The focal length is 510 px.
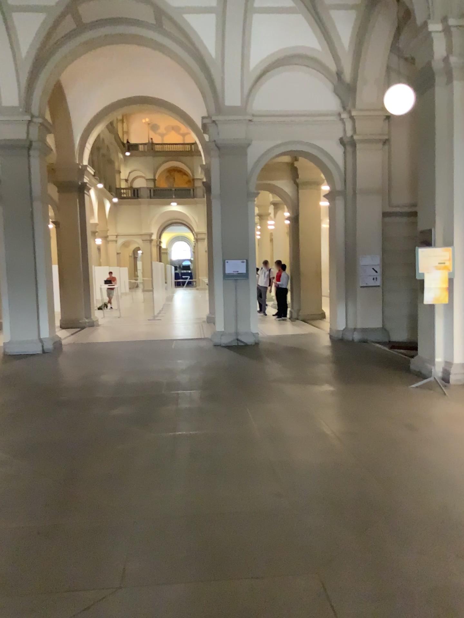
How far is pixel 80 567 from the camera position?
278 cm

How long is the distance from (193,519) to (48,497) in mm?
1125

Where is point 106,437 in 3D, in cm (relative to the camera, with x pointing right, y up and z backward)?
(-119, -128, -488)

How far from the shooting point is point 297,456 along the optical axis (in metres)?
4.32

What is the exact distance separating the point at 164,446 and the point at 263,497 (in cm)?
134

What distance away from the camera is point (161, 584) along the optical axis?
2.61 m

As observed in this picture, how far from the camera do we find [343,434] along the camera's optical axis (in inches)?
189

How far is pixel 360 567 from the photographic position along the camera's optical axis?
8.90ft

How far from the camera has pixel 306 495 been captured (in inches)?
141

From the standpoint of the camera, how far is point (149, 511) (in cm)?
339

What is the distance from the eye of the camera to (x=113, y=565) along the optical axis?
2.79 meters

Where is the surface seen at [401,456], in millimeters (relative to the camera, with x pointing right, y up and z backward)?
(1405, -1273, -4227)

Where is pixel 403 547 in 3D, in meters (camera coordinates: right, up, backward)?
(0.97, -1.39, -2.88)

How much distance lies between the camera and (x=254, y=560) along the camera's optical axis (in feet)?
9.20
